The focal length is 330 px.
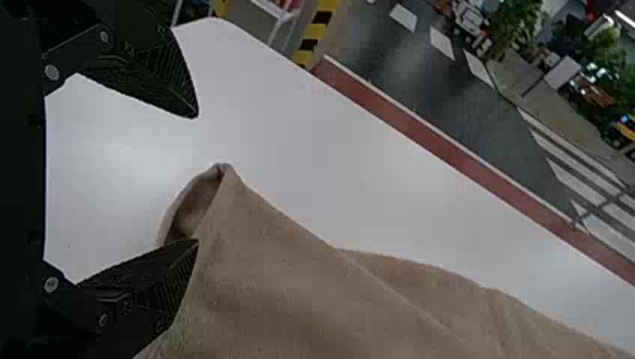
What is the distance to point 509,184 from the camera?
3.07m

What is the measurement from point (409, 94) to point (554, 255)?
10.207ft

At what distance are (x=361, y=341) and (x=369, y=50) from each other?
4.00 metres

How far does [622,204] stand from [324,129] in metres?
6.15

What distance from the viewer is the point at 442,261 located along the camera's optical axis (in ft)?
1.36

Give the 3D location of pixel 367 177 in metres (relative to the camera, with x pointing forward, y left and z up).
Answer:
(0.457, -0.070, 0.001)

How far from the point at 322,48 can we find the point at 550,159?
12.500 feet

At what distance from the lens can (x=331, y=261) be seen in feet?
0.99

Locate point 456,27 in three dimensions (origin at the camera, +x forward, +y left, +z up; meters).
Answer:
(8.707, -3.742, 4.077)

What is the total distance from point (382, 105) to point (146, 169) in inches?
107.72

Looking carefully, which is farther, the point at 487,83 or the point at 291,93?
the point at 487,83

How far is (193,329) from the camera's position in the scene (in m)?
0.23

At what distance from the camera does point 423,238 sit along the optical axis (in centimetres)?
42.6

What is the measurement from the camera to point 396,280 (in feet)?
1.12

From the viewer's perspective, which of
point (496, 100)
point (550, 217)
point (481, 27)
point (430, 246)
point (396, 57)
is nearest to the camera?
point (430, 246)

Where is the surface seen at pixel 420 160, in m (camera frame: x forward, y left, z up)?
(0.562, -0.177, 0.030)

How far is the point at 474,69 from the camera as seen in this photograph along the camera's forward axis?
6406 millimetres

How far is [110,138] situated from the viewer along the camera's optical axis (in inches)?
12.00

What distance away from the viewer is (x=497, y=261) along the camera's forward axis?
475mm

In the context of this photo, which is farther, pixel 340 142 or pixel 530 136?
pixel 530 136

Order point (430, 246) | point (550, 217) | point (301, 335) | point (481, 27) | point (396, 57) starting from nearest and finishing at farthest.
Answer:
point (301, 335)
point (430, 246)
point (550, 217)
point (396, 57)
point (481, 27)

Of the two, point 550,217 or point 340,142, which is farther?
point 550,217

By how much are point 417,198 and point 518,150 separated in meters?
4.29
